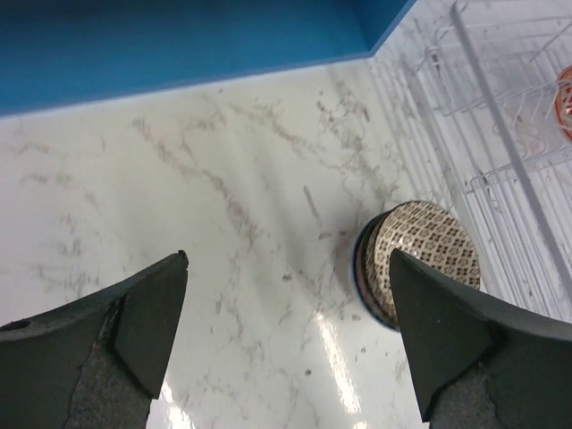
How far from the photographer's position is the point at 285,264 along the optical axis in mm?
358

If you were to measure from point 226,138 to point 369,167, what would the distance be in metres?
0.167

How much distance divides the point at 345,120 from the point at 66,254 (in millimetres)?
320

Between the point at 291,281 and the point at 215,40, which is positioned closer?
the point at 291,281

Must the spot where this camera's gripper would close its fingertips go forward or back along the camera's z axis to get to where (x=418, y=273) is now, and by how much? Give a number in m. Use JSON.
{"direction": "back", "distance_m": 0.034}

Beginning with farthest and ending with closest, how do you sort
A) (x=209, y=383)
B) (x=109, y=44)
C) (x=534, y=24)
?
(x=534, y=24), (x=109, y=44), (x=209, y=383)

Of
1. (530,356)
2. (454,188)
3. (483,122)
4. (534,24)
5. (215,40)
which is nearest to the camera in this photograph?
(530,356)

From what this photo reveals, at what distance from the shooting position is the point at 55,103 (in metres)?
0.322

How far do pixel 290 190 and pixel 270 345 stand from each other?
0.158 metres

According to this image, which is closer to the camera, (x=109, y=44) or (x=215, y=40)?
(x=109, y=44)

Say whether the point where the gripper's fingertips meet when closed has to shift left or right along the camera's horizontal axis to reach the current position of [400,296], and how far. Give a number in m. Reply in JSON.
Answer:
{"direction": "right", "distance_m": 0.044}

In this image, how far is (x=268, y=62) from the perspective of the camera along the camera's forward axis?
1.288 feet

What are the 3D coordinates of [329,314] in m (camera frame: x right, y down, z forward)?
(0.039, 0.101, 0.360)

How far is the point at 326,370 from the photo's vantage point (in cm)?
34.7

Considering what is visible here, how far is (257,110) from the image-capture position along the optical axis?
0.386m

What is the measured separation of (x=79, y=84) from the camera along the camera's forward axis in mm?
330

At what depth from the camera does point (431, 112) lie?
0.457 m

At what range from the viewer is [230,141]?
0.369 m

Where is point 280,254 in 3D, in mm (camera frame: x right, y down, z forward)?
(-11, 39, 359)

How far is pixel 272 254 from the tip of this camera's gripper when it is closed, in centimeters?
20.9

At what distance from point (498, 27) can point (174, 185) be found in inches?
21.26

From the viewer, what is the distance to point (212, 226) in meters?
0.345

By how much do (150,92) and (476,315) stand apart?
0.364 metres

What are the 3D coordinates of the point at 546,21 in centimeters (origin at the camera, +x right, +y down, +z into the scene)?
(42.0, -31.9, 57.1)

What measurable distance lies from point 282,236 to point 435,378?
10.55 inches

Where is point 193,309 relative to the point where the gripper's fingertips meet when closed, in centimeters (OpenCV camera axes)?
(-8.9, 6.8, 17.5)

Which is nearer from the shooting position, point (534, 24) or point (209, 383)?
point (209, 383)
